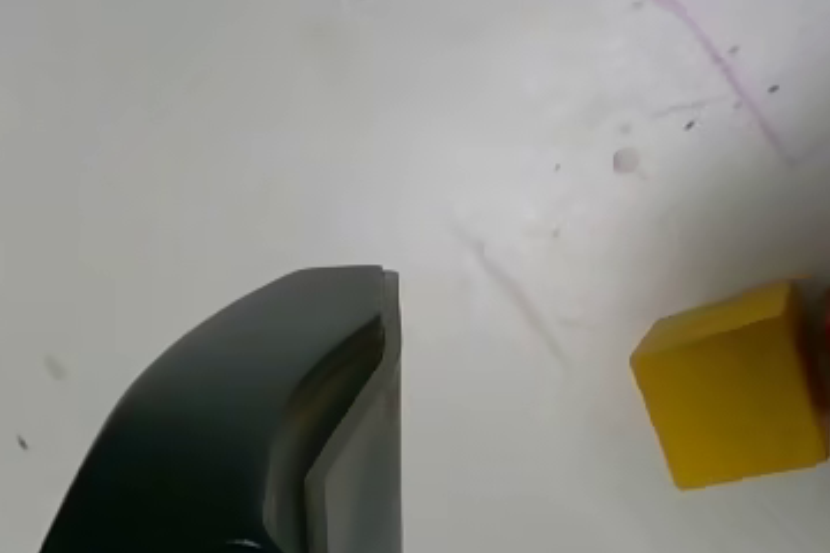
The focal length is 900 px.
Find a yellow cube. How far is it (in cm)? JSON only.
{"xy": [736, 385], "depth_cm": 22.7}
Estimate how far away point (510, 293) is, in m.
0.282
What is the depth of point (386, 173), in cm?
28.8
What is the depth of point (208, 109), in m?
0.310
